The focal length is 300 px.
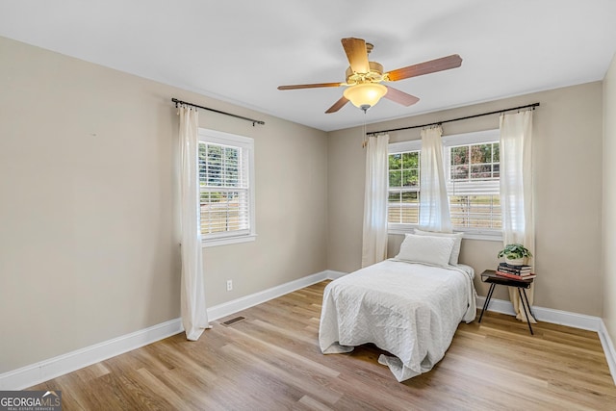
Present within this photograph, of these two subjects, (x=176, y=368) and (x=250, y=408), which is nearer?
(x=250, y=408)

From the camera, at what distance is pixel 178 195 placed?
10.5 ft

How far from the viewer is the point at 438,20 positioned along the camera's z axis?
204 centimetres

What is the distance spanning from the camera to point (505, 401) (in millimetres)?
2061

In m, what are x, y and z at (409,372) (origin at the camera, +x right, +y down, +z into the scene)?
(0.79, 1.29, 2.36)

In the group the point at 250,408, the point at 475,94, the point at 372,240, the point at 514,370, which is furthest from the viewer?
the point at 372,240

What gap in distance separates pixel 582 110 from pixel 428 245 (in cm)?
210

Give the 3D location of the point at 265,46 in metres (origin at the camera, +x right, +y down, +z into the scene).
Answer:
(-0.33, -1.24, 2.38)

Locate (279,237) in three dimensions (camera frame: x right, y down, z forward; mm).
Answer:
(-414, 463, 4449)

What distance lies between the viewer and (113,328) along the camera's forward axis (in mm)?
2756

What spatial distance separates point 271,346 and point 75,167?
2.32 meters

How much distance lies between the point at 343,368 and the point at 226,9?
2.76 metres

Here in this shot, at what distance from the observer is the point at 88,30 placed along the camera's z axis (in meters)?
2.15

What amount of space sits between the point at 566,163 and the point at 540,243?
898 mm

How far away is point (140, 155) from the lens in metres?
2.93

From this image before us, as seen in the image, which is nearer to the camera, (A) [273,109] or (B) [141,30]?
(B) [141,30]

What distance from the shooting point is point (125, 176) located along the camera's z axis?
111 inches

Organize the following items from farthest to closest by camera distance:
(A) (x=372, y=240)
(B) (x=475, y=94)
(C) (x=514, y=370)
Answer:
(A) (x=372, y=240) → (B) (x=475, y=94) → (C) (x=514, y=370)

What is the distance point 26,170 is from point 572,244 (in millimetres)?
5055

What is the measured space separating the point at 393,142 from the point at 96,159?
3.64 metres

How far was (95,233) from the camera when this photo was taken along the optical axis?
8.70ft

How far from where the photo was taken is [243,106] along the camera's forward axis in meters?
3.87

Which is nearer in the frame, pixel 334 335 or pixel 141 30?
pixel 141 30
